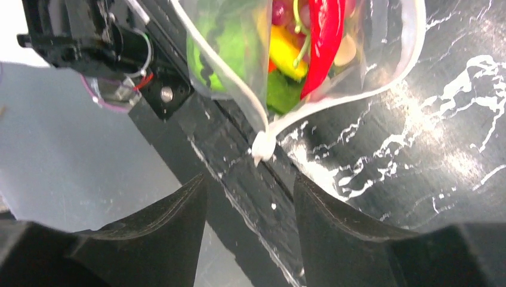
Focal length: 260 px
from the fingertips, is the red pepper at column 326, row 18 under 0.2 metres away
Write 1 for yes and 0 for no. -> 1
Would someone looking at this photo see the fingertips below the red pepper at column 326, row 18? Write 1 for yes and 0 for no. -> 1
